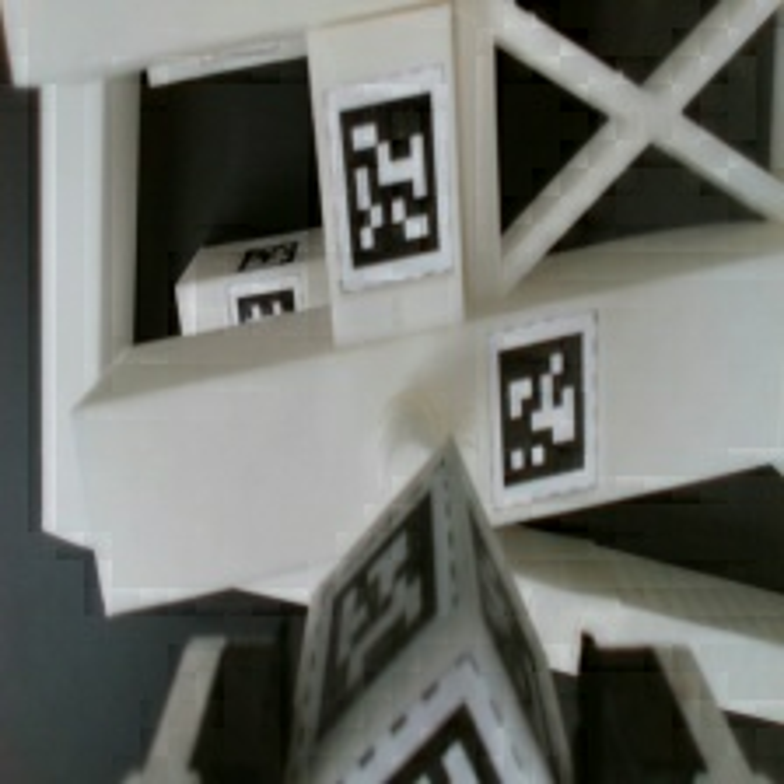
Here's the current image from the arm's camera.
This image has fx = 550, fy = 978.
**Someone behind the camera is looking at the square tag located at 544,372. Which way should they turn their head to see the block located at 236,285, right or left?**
Left

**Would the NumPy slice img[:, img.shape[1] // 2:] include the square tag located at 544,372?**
Yes

